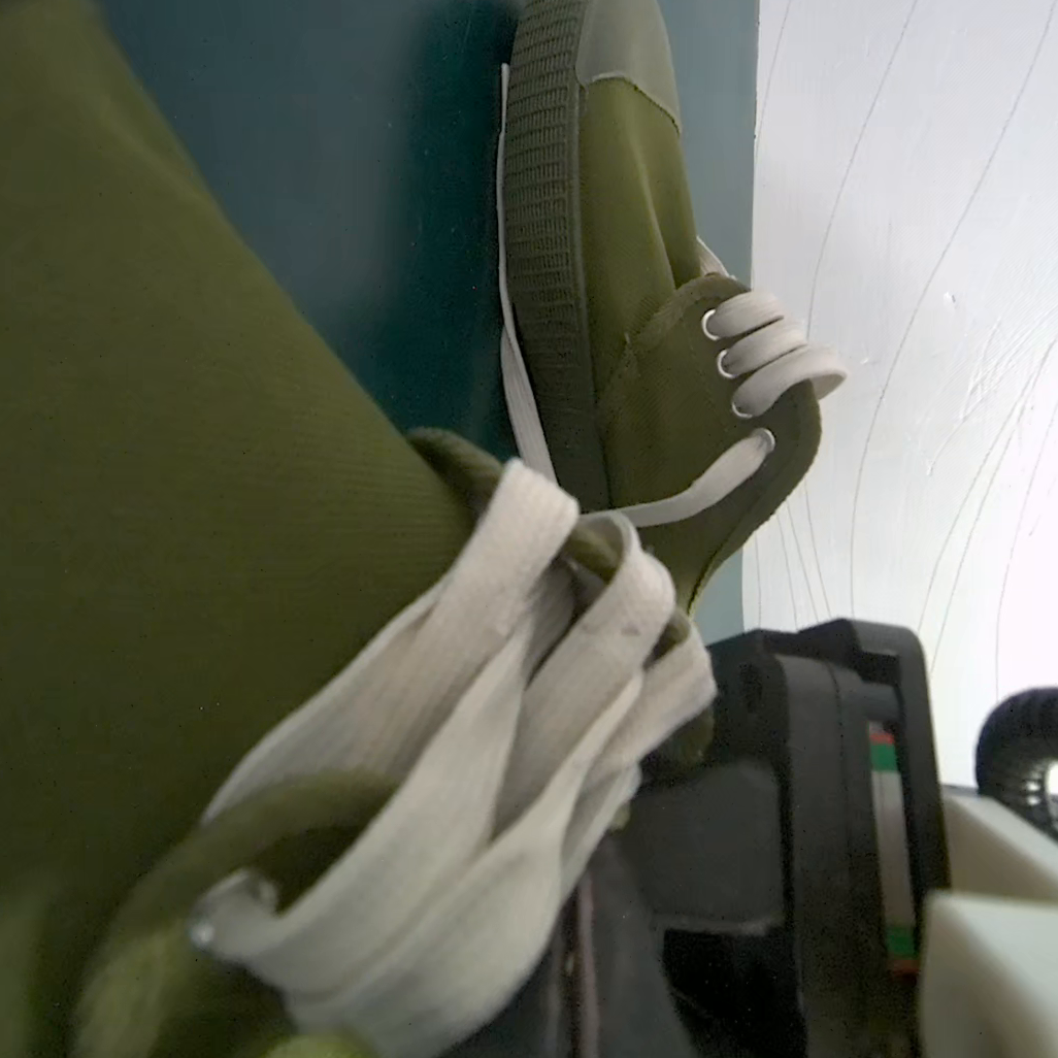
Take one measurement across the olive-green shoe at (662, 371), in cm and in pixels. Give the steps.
True size ≈ 14.8 cm
Endpoints: (507, 68), (747, 536)
Apparent size = √((747 − 507)² + (536 − 68)²) = 526 px
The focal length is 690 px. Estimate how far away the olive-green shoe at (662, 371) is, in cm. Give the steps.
Depth = focal length × true size / apparent size = 690 × 14.8 / 526 = 19.4 cm
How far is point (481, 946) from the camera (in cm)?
6.7
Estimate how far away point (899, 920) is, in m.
0.099
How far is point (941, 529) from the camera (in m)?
0.602
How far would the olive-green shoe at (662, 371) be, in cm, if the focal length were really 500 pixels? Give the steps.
Depth = focal length × true size / apparent size = 500 × 14.8 / 526 = 14.1 cm
